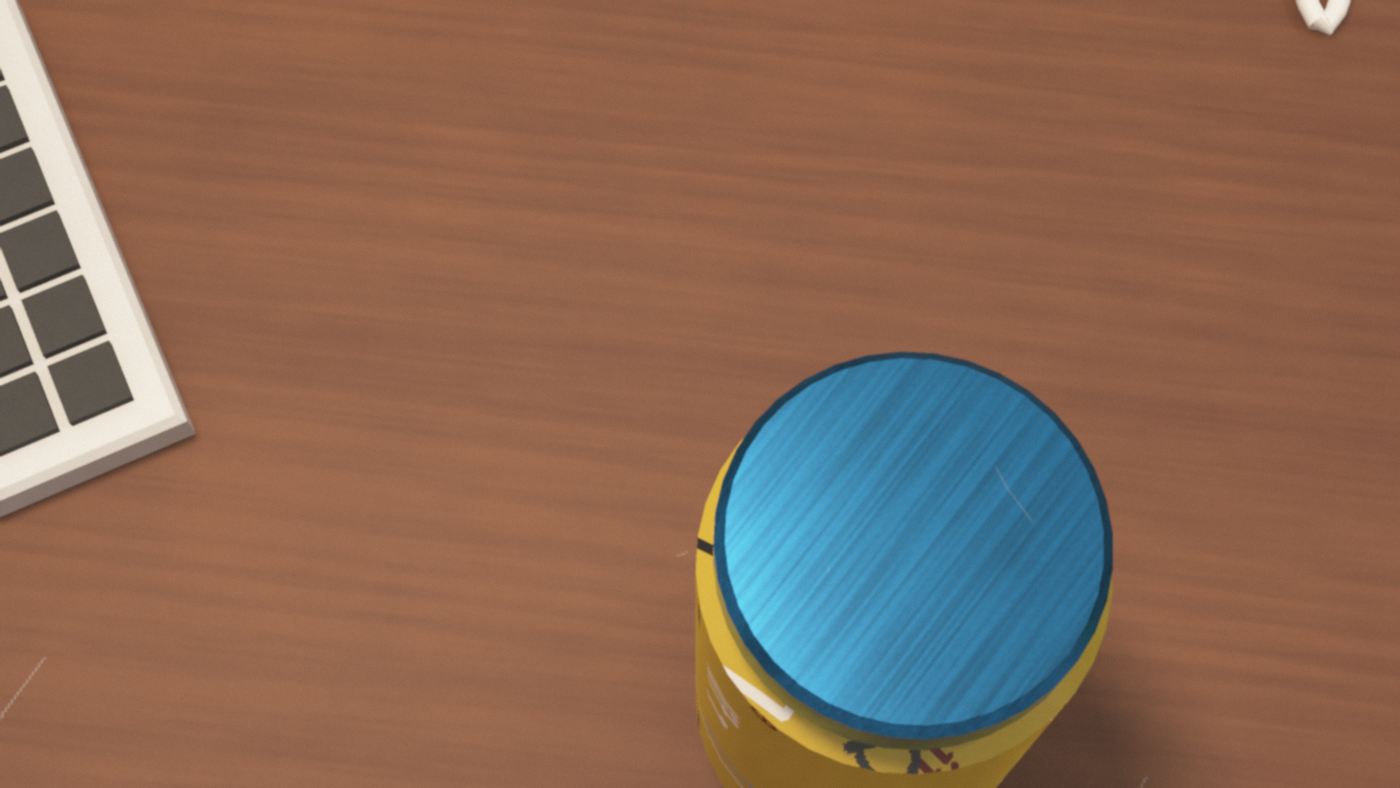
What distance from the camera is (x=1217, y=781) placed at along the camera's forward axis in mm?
523

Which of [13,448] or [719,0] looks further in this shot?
[719,0]

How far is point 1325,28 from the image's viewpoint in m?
0.58

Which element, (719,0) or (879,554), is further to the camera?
(719,0)

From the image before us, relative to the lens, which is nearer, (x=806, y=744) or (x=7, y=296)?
(x=806, y=744)

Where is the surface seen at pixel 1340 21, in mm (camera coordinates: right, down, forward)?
(169, -98, 584)

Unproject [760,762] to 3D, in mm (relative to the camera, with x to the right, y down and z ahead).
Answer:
(12, 73, 440)

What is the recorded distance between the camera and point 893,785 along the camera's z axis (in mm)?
407

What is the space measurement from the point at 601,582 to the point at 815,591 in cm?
16.2

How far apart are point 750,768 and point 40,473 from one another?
0.19 metres

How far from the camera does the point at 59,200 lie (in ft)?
1.82

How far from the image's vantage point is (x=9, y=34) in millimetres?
570

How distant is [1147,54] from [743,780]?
0.23m

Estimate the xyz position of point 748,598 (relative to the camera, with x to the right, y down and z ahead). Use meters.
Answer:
(0.008, 0.035, 0.383)

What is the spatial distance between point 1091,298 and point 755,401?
90 millimetres

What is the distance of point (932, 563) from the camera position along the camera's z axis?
385 mm

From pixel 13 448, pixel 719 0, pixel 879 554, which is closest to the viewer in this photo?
pixel 879 554

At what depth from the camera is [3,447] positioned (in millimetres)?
532

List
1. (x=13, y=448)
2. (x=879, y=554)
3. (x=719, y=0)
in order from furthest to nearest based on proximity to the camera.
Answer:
(x=719, y=0) > (x=13, y=448) > (x=879, y=554)

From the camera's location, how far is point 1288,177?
1.881ft

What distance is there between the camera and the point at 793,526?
15.24 inches

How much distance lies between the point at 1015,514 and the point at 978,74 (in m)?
0.22

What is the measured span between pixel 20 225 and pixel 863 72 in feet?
0.71
